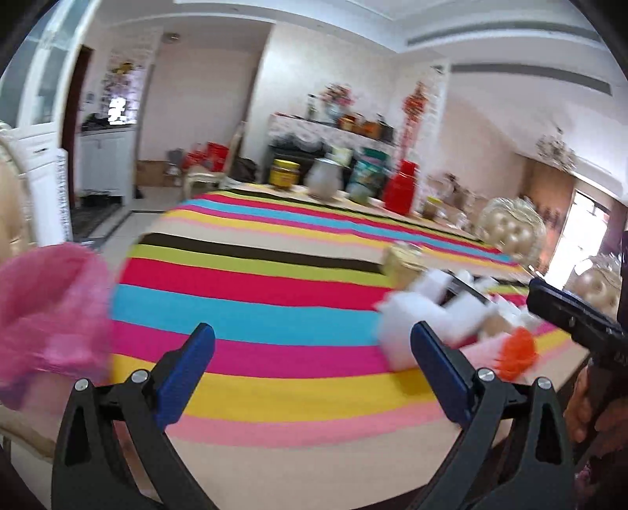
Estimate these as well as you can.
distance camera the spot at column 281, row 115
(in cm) About 218.8cm.
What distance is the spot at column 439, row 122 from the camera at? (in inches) About 80.4in.
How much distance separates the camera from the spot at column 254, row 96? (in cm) About 223.3cm.
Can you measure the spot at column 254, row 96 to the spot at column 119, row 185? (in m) About 1.976m.
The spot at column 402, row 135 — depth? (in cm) About 255.1cm.
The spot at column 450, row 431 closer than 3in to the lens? No.
